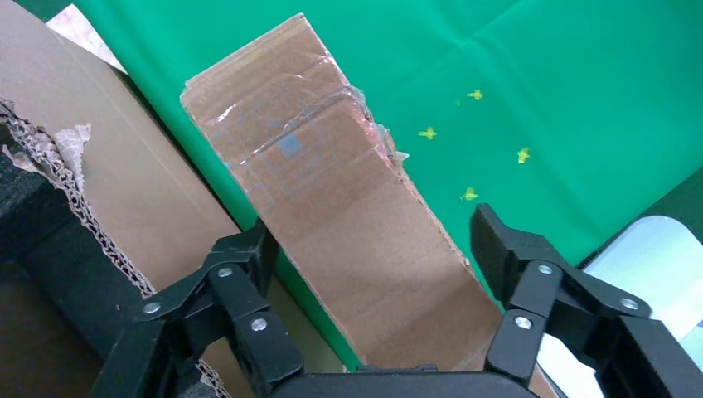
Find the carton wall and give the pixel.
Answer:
[108,183]

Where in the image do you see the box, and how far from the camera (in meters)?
[332,183], 0.124 meters

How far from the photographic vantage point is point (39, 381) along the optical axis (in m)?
0.359

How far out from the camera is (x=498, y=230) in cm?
13.4

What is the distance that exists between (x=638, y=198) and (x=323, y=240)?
0.425 meters

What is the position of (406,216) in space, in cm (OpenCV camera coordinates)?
(1.9, 0.5, 12.5)

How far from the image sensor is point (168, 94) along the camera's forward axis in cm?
34.6

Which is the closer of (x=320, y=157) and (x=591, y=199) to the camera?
(x=320, y=157)

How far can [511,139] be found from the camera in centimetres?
38.0

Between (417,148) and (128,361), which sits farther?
(417,148)

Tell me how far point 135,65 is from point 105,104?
10.0 cm

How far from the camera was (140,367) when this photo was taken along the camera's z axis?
7.9cm

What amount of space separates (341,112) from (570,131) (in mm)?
356

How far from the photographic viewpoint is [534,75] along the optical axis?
1.237 ft

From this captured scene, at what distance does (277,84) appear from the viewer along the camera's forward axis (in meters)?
0.123

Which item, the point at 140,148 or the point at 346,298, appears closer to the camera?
the point at 346,298

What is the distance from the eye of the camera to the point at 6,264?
0.373 metres

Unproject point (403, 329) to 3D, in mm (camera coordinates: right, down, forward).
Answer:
(18, 44, 124)

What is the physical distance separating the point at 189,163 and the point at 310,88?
26.9 cm
